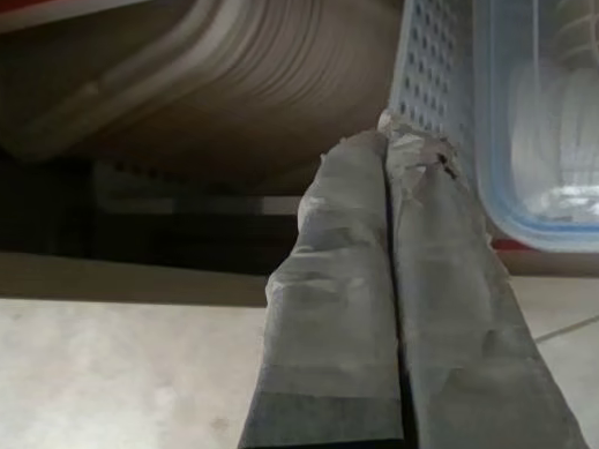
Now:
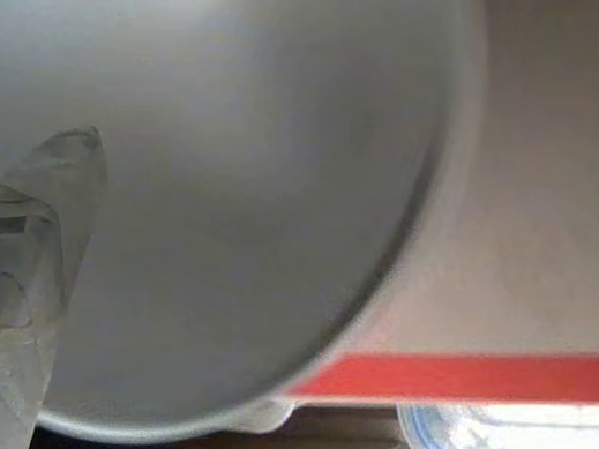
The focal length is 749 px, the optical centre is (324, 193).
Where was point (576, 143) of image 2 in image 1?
out of view
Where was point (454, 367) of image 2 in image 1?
out of view
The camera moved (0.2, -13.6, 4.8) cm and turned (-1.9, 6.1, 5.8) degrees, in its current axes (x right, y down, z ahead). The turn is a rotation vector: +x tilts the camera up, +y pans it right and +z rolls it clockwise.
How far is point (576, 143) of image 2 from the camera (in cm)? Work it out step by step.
Match in image 1: out of view, so can't triangulate
Depth ≈ 14.9 cm
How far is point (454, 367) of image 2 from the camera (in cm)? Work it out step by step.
Match in image 1: out of view, so can't triangulate
Depth ≈ 15.5 cm
